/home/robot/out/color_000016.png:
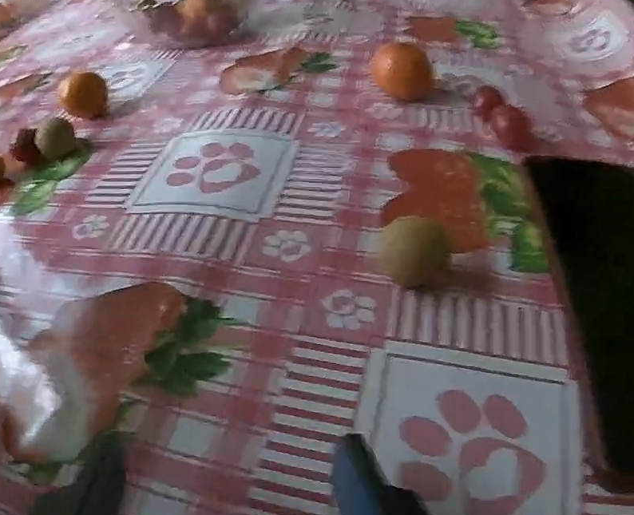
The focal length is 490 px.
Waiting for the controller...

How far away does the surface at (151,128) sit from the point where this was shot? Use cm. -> Roughly 27.9 cm.
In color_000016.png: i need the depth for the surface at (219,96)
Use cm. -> Somewhere near 29.9 cm.
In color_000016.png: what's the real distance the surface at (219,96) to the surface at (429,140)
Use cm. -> Close to 13.6 cm.
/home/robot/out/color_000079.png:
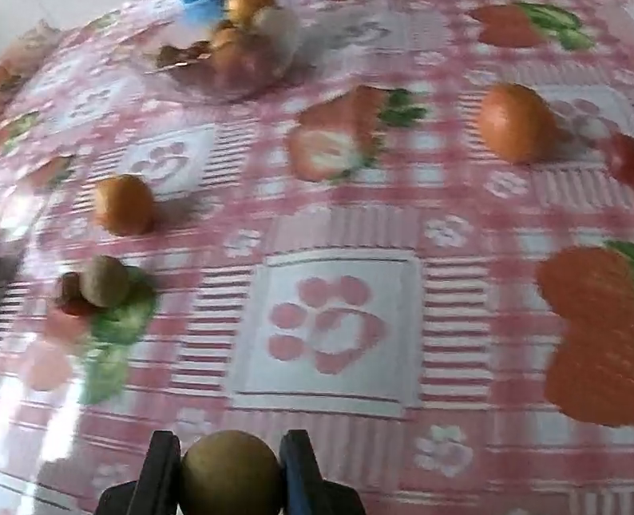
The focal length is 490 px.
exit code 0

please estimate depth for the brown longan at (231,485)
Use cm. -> 9.5 cm.
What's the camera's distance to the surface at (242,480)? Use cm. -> The surface at (242,480) sits about 9.6 cm away.
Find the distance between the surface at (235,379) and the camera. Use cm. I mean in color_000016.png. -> About 15.4 cm from the camera.
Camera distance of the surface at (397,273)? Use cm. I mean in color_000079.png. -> Approximately 19.8 cm.
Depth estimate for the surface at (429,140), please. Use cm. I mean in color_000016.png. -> About 25.2 cm.
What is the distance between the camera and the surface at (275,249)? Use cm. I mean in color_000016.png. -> Looks like 19.7 cm.
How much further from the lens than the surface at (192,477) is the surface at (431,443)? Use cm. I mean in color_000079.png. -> The surface at (431,443) sits 5.5 cm further back.
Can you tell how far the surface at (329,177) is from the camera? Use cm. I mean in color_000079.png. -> It's roughly 24.4 cm from the lens.
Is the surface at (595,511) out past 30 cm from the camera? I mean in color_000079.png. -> No
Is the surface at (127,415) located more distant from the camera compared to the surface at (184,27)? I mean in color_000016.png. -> No
